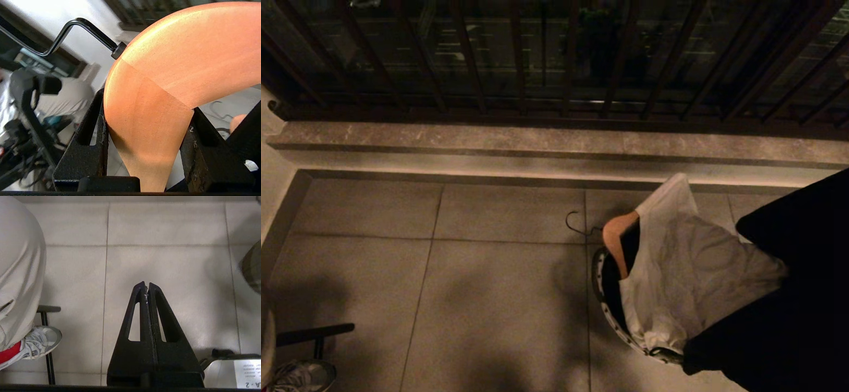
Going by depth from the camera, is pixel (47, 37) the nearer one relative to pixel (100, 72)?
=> Yes
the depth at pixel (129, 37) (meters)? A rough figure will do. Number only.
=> 1.4
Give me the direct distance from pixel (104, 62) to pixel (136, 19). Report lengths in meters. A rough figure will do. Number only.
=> 0.5
